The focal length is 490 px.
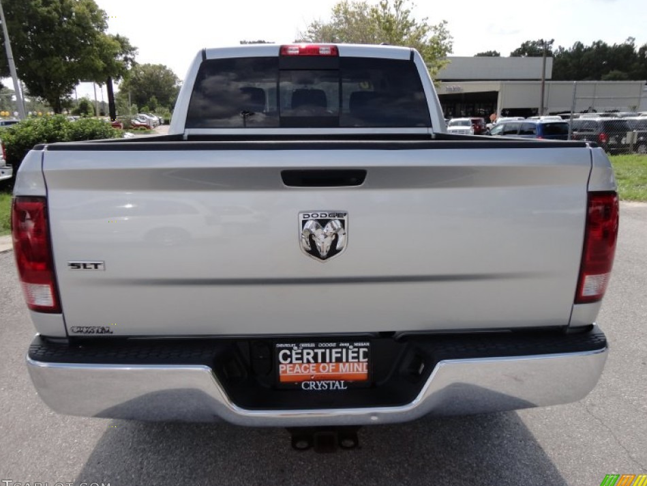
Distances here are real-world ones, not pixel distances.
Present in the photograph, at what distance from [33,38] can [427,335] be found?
3637cm

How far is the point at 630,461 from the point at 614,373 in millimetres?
1104

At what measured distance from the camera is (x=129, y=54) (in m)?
44.8

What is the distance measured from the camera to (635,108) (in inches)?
1524

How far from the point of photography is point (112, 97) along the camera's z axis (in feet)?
142

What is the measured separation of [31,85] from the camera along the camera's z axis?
33525 mm

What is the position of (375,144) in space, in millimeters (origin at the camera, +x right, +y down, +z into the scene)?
(205, -391, 1960)

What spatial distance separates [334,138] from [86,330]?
236 centimetres

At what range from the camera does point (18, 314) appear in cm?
496

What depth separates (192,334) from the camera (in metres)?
2.08

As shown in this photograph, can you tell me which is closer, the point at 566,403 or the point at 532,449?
the point at 566,403

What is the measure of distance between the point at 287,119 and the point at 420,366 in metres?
2.38

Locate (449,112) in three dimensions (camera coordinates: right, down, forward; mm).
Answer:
(15266, -15813, 59931)

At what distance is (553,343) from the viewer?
209cm

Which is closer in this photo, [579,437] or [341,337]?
[341,337]

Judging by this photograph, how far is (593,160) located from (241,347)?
65.4 inches

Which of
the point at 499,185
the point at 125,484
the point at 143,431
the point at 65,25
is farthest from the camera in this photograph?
the point at 65,25

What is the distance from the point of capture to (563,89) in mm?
45773

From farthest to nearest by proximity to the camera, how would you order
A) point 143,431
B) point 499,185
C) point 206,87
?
point 206,87, point 143,431, point 499,185

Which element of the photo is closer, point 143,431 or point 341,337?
point 341,337

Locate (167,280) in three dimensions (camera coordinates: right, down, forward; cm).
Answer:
(-62, 15, 197)

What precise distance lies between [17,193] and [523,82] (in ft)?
161

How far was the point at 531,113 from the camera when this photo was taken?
48730mm
